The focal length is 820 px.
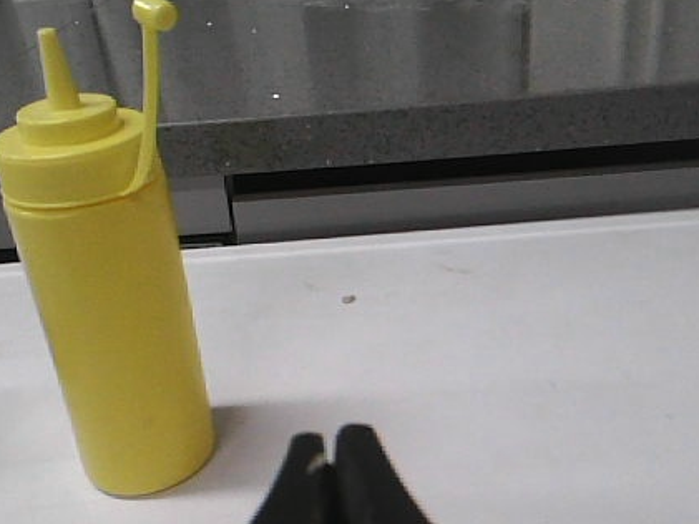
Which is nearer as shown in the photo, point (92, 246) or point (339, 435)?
point (339, 435)

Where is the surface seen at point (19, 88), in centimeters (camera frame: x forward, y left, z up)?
(65.8, 26.6, 14.0)

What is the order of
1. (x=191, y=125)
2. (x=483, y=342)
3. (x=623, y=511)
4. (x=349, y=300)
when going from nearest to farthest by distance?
(x=623, y=511)
(x=483, y=342)
(x=349, y=300)
(x=191, y=125)

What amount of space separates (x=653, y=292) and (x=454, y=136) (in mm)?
163

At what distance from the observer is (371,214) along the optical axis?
1.961 feet

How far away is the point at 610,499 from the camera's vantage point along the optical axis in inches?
13.80

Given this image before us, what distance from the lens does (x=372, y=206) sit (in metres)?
0.595

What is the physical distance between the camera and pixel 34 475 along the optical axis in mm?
390

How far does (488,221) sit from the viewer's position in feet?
1.975

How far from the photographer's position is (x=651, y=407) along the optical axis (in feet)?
1.318

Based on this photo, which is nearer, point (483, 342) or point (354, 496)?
point (354, 496)

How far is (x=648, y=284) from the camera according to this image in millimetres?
505

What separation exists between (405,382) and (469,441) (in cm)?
5.7

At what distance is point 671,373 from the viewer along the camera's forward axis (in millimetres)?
425

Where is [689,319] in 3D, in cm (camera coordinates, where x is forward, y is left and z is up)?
(46.7, -19.1, -3.2)

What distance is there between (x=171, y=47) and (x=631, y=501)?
581 mm

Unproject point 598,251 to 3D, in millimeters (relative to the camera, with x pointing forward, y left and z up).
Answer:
(546, -165, 7)

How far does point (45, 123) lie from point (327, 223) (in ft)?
1.038

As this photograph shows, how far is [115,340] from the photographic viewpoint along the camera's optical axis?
0.331 meters

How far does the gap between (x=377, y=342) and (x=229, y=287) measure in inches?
4.81

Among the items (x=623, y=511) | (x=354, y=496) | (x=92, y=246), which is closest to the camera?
(x=354, y=496)

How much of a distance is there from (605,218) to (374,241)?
16.6 centimetres

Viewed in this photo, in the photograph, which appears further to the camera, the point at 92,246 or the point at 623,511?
the point at 623,511
